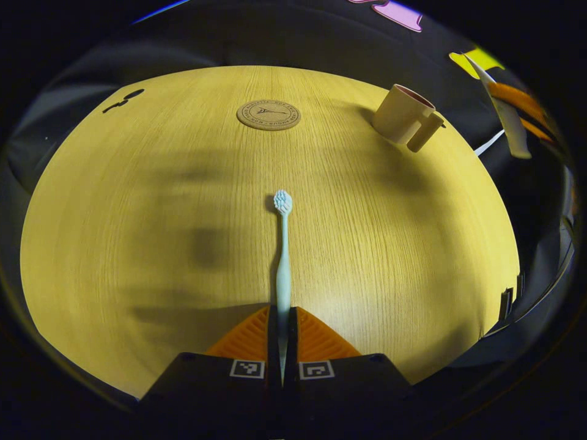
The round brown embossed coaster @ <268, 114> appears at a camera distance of 0.234 m.
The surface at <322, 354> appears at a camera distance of 0.075 m.
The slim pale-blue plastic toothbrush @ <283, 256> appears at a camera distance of 0.152 m.
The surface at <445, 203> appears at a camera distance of 0.229 m.
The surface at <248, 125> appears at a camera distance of 0.219 m.
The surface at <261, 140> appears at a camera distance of 0.210 m.
